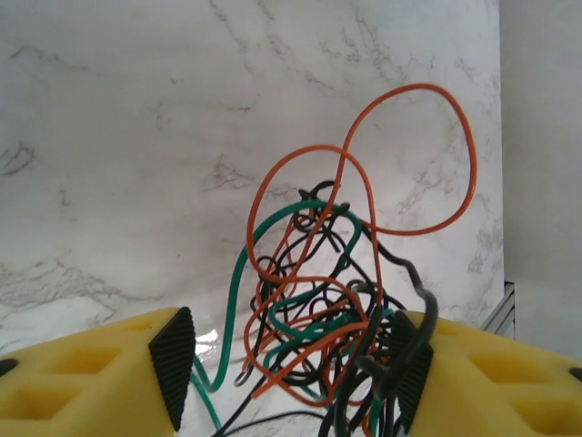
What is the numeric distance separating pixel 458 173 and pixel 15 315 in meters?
0.443

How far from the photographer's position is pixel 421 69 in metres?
0.351

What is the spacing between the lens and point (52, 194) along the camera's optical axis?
131mm

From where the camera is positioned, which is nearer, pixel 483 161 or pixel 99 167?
pixel 99 167

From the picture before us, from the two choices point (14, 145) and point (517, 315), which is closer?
point (14, 145)

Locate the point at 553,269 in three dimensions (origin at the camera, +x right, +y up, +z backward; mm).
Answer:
(462, -91, -613)

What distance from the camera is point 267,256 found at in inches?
8.19

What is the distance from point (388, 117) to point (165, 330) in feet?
0.919

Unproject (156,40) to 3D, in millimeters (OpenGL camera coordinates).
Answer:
(-59, 79, -157)

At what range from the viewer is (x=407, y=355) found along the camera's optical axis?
7.4 cm

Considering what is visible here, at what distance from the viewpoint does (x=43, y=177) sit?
12.8 centimetres

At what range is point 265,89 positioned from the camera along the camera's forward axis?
0.671ft

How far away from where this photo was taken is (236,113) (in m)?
0.190

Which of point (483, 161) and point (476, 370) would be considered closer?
point (476, 370)

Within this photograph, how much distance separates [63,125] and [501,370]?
15.6 cm

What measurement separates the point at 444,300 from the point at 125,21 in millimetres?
402

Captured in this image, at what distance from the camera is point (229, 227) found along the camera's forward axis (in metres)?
0.189
